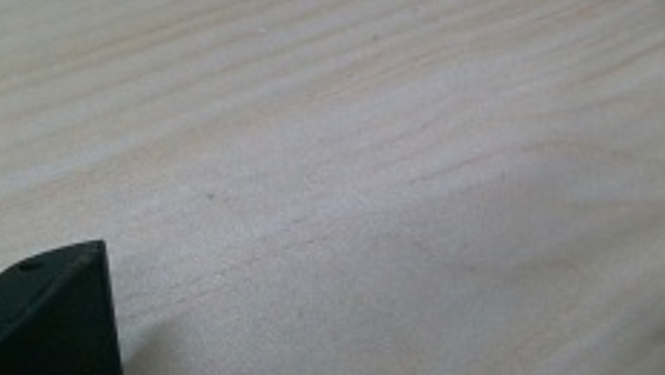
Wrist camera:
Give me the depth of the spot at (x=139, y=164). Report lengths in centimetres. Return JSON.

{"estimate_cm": 11.8}

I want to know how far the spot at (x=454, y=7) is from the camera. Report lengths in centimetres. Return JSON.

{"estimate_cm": 13.5}

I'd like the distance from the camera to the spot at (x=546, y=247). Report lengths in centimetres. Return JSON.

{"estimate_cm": 10.5}

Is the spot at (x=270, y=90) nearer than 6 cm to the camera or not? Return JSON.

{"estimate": false}

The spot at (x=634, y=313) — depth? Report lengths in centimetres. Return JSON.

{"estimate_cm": 9.8}

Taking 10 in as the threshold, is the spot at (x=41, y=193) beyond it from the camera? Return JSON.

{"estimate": false}

